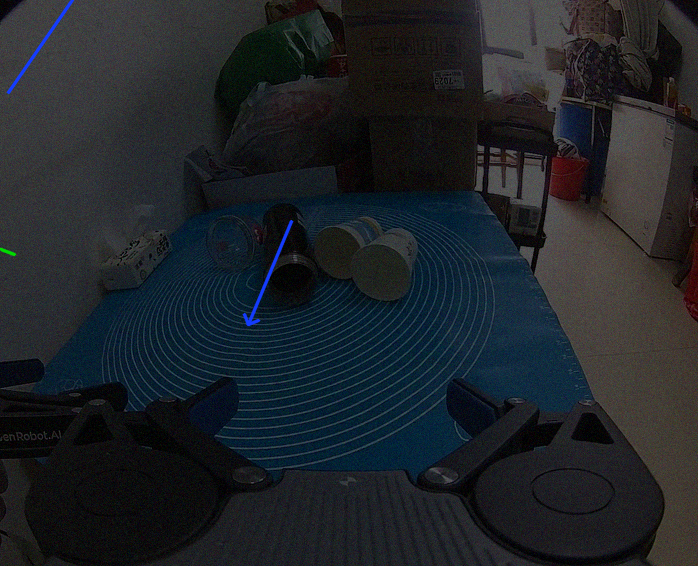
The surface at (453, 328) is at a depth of 32.2cm.
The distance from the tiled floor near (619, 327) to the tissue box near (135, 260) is 138.0cm.
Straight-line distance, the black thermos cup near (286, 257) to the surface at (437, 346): 18.5cm.
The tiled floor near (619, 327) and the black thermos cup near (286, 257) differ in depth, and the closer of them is the black thermos cup.
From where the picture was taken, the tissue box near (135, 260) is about 45.9cm away.
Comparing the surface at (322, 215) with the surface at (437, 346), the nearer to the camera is the surface at (437, 346).
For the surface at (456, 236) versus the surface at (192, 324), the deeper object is the surface at (456, 236).
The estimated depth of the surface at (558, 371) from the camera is 25.4cm.
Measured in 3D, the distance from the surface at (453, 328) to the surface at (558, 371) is 11.8cm.
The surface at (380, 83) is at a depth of 51.7cm.
